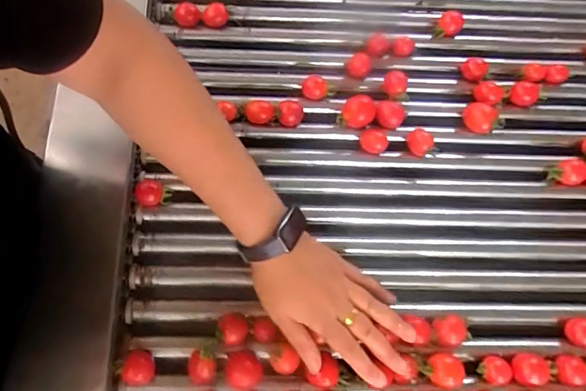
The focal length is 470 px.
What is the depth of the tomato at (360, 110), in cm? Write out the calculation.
Endpoints: (358, 94), (358, 130)
Physical span ≈ 4.0 cm
Apparent span = 130 − 94 = 36 px
Distance from the camera = focal length × physical span ÷ apparent span = 470 × 4.0 ÷ 36 = 52.2 cm
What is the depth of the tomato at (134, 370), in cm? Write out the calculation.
Endpoints: (137, 348), (137, 386)
Physical span ≈ 3.4 cm
Apparent span = 386 − 348 = 38 px
Distance from the camera = focal length × physical span ÷ apparent span = 470 × 3.4 ÷ 38 = 42.1 cm
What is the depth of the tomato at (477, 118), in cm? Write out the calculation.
Endpoints: (461, 118), (498, 118)
Physical span ≈ 4.2 cm
Apparent span = 498 − 461 = 37 px
Distance from the camera = focal length × physical span ÷ apparent span = 470 × 4.2 ÷ 37 = 53.4 cm
